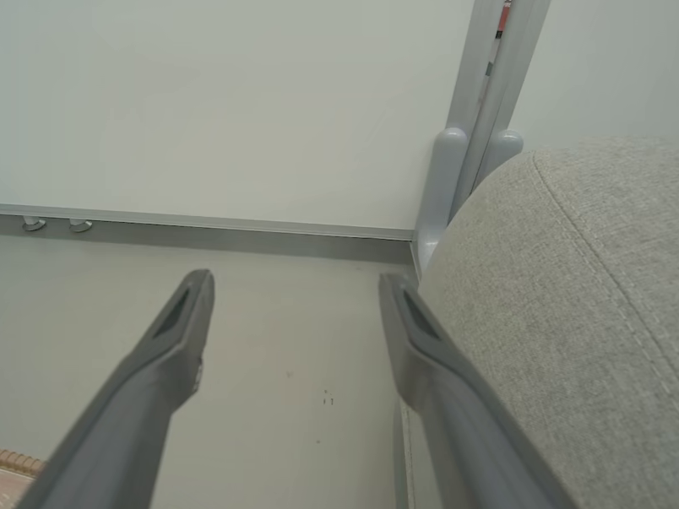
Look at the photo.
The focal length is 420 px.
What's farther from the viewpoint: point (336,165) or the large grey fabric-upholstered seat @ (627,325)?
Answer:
Point (336,165).
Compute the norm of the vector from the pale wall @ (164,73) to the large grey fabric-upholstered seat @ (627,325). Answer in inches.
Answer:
Approx. 20.5 inches.
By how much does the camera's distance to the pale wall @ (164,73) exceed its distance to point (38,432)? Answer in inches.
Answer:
Approx. 3.1 inches.
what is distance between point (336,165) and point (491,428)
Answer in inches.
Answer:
Approx. 20.6 inches.
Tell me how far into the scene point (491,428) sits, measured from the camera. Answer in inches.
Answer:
Approx. 2.8 inches.
